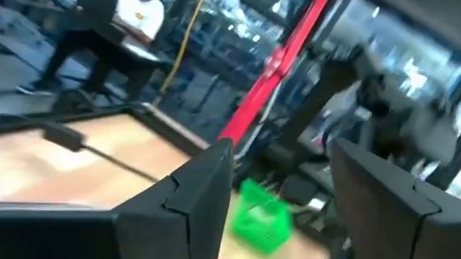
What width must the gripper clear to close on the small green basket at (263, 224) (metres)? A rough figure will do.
Roughly 0.12 m.
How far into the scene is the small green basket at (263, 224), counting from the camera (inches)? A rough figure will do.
23 in, roughly.
